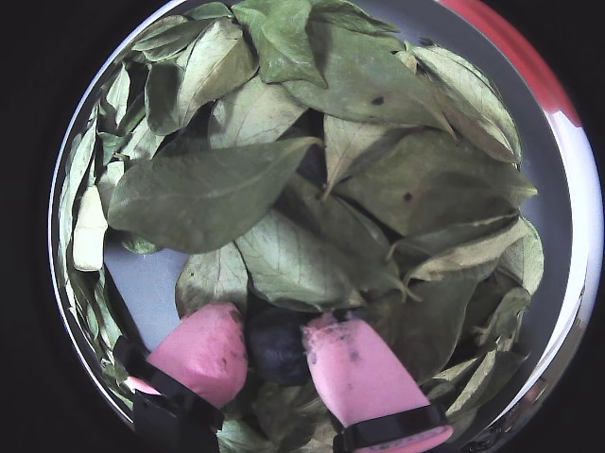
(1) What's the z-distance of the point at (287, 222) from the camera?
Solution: It's about 8.8 centimeters away.
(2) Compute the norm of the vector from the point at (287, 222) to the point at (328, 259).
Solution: approx 1.5 centimeters
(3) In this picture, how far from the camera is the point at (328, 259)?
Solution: About 8.9 centimeters.
